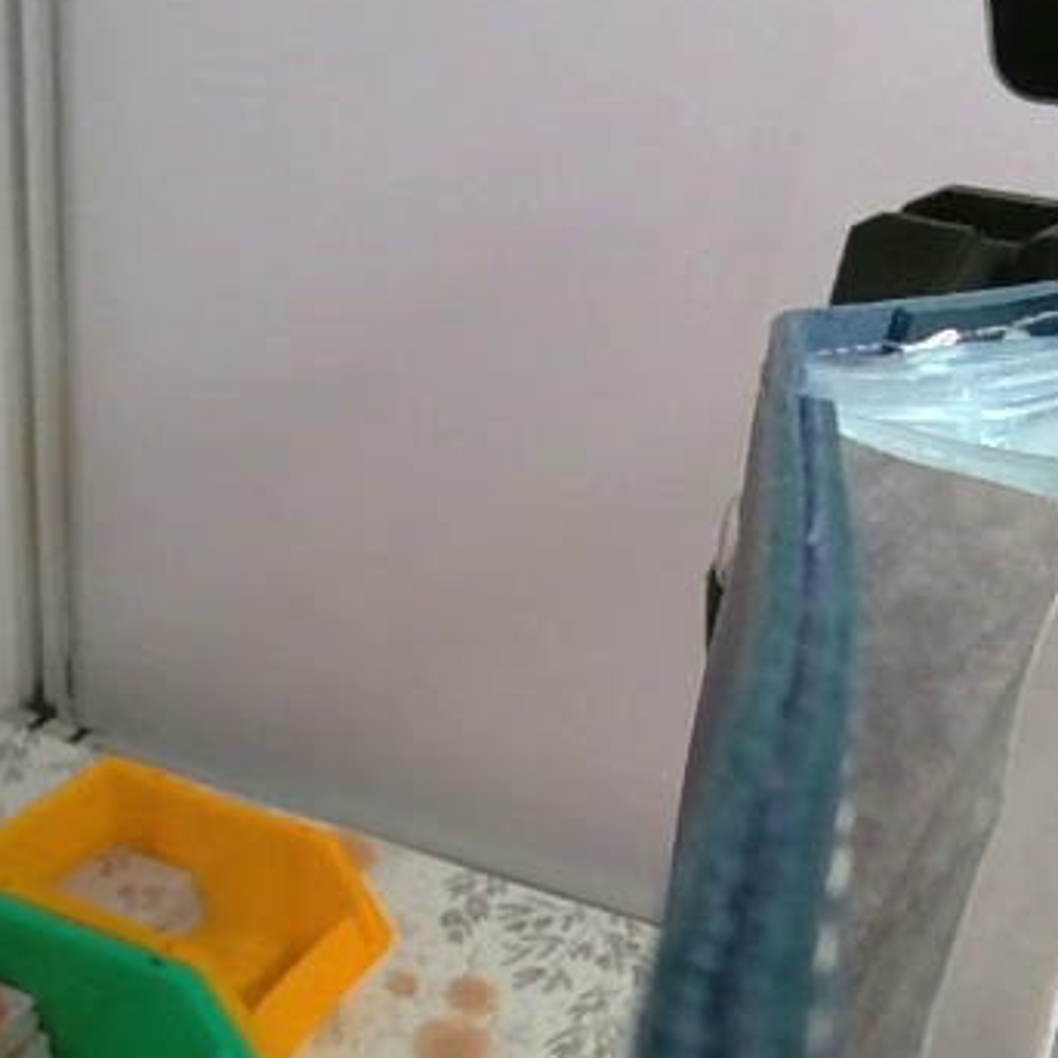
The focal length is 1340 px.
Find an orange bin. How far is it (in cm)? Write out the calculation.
Position in the image: (288, 936)
Opposite edges: (49, 795), (349, 985)
Apparent span = sqrt((349 - 49)^2 + (985 - 795)^2) = 355 px
True span ≈ 18.4 cm
Distance = focal length * true span / apparent span = 1340 * 18.4 / 355 = 69.5 cm
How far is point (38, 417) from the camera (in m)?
0.82
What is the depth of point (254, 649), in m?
0.88
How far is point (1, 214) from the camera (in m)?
0.76
